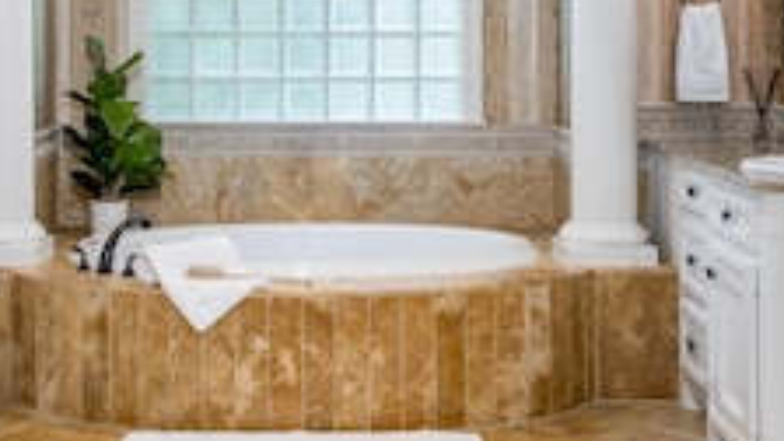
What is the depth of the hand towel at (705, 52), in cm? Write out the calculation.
Opposite edges: (699, 2), (703, 104)
Real size ~ 35.2 cm
Size in pixels = sqrt((703 - 699)**2 + (104 - 2)**2) = 102 px
Focal length ~ 1370 px
Distance = focal length * real size / size in pixels = 1370 * 35.2 / 102 = 472.8 cm
